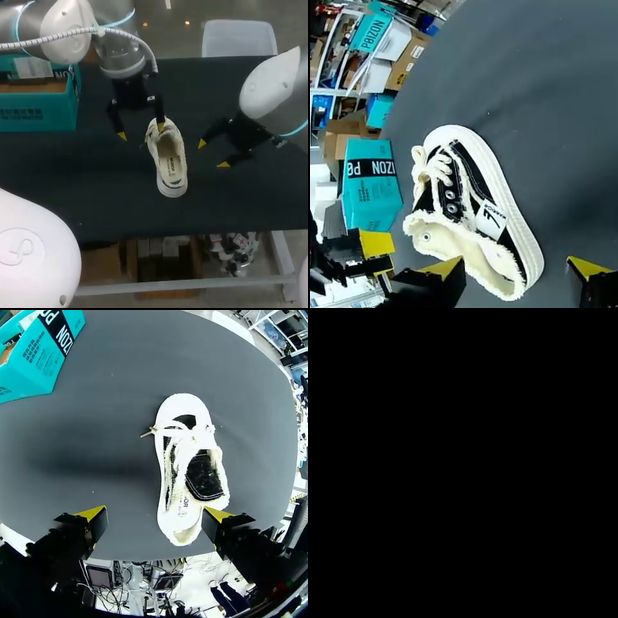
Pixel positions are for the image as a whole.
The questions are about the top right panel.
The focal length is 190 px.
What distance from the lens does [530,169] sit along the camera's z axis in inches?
8.33

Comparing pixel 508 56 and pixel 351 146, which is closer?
pixel 508 56

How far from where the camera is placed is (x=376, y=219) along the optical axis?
1.585ft

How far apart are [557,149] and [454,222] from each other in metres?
0.13

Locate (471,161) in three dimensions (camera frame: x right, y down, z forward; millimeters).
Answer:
(10, 10, 237)

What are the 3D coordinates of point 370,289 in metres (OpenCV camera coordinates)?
(-0.803, 0.948, 1.055)

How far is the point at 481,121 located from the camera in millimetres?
280

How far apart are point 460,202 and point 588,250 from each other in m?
0.15

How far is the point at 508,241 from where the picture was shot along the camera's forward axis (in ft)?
0.60

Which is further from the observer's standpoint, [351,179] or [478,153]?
[351,179]

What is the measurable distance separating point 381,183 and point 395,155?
0.310 ft

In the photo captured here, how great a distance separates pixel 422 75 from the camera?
46.5cm

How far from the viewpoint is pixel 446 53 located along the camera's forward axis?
0.39 m

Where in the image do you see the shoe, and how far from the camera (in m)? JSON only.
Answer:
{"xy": [468, 212], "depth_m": 0.188}

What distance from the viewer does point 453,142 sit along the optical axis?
0.26 meters

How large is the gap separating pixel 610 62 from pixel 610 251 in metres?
0.21

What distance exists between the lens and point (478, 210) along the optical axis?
193mm

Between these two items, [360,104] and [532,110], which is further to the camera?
[360,104]
